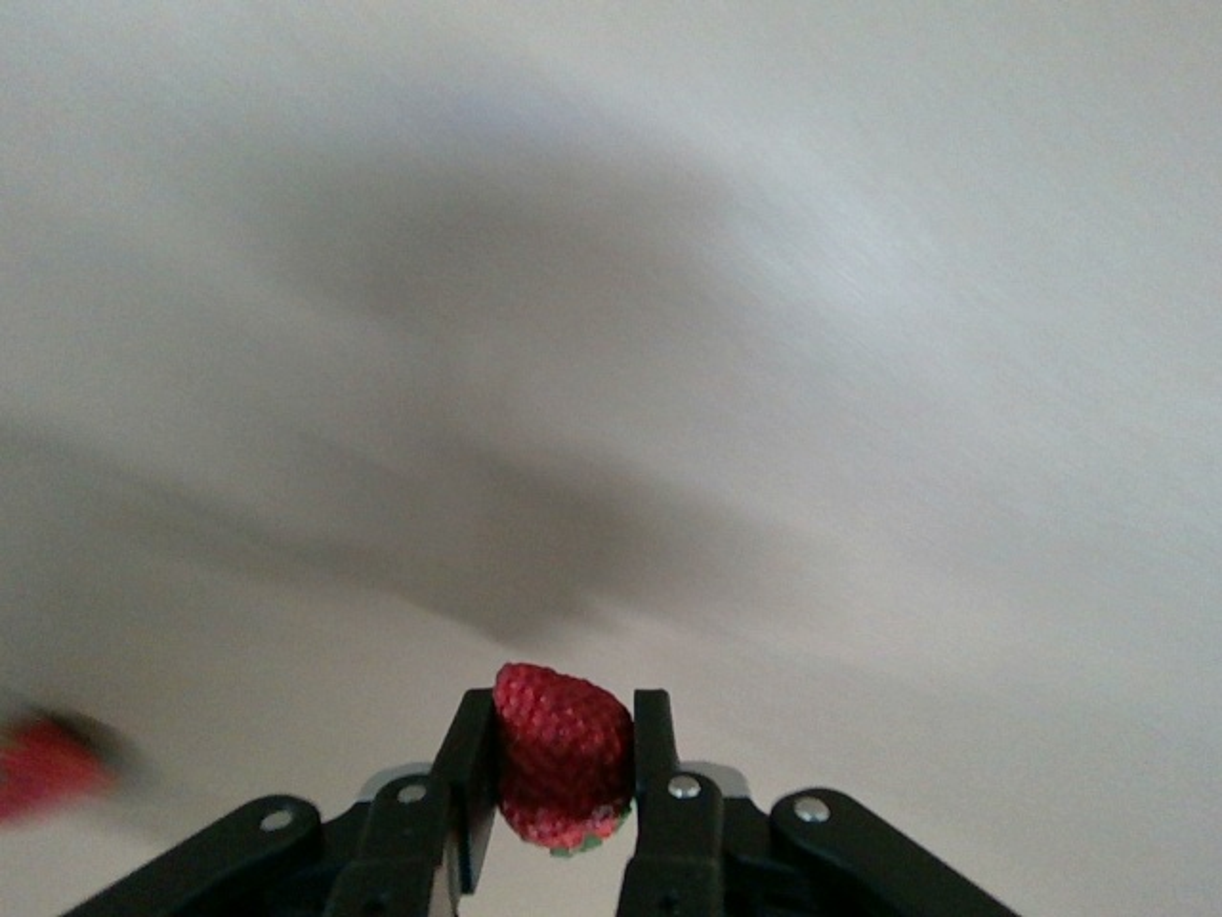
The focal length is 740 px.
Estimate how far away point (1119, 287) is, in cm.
18.4
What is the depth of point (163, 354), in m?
0.20
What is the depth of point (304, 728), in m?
0.23
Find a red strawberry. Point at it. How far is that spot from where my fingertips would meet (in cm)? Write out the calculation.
Where the fingertips would meet: at (567, 730), depth ≈ 16.4 cm
Red strawberry: at (566, 730), depth ≈ 14.1 cm
Forward = object depth − fingertip depth = 14.1 − 16.4 = -2.3 cm
Right of the fingertips ≈ 0.1 cm
Down from the fingertips ≈ -0.8 cm
Total distance = √(forward² + right² + down²) = √((-2.3)² + 0.1² + (-0.8)²) = 2.4 cm
